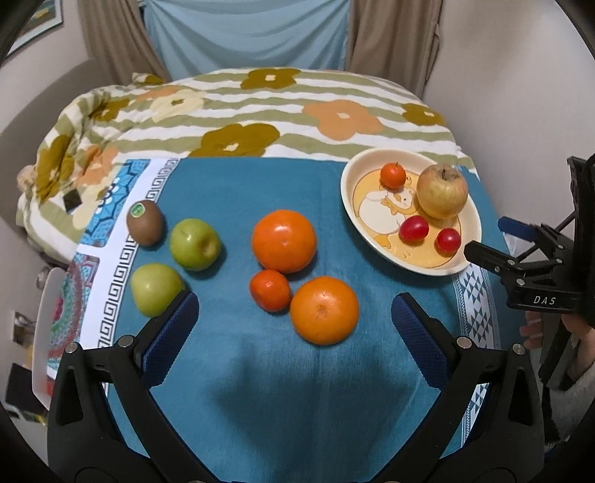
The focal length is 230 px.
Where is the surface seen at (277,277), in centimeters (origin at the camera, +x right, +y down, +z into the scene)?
(-1.5, 4.3, 19.4)

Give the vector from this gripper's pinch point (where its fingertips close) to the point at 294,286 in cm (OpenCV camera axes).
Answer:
(-0.1, 2.4, 9.2)

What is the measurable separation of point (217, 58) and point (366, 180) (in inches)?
57.49

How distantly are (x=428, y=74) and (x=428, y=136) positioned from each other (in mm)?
729

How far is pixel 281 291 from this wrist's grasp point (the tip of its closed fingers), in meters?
0.063

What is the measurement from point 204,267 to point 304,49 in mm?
1493

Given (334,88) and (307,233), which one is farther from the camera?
(334,88)

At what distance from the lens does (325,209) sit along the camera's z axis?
10.99 inches

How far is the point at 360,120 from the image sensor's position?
2.426ft

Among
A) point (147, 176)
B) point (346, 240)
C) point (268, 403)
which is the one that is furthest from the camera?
point (147, 176)

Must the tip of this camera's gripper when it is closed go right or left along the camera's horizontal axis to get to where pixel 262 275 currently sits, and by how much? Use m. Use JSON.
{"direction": "left", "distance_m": 0.029}

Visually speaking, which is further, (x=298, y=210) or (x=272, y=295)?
(x=298, y=210)

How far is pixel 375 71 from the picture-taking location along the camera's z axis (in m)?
1.104

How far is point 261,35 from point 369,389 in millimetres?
1619

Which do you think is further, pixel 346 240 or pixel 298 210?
pixel 298 210

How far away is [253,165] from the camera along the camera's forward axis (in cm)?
32.7

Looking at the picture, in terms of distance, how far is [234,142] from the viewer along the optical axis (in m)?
0.653

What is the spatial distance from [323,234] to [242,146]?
0.493 meters

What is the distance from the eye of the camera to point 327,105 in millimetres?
781

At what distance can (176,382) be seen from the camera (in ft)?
0.525

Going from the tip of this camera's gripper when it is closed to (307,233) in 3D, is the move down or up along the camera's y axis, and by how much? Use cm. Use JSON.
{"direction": "up", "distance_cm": 2.9}

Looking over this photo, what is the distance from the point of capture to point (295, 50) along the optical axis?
1.134 meters

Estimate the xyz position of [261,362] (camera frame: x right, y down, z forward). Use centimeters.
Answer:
(-3.1, 12.3, 18.0)

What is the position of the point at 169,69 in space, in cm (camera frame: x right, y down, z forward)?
(-87.3, -109.6, 112.3)

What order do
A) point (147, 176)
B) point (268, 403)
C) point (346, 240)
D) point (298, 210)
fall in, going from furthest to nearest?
1. point (147, 176)
2. point (298, 210)
3. point (346, 240)
4. point (268, 403)

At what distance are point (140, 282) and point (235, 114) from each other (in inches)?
29.38

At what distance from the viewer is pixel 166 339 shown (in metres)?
0.070
